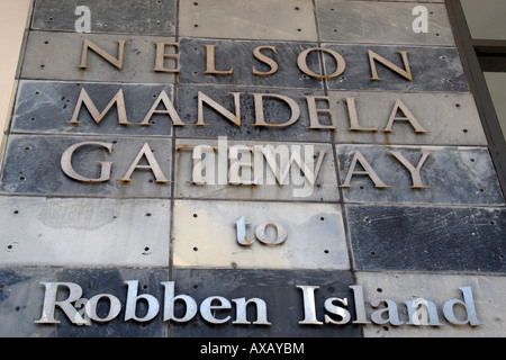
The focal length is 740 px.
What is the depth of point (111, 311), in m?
6.047
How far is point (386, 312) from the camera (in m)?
6.191
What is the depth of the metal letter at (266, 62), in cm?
769.9
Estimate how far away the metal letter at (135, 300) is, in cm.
608.2
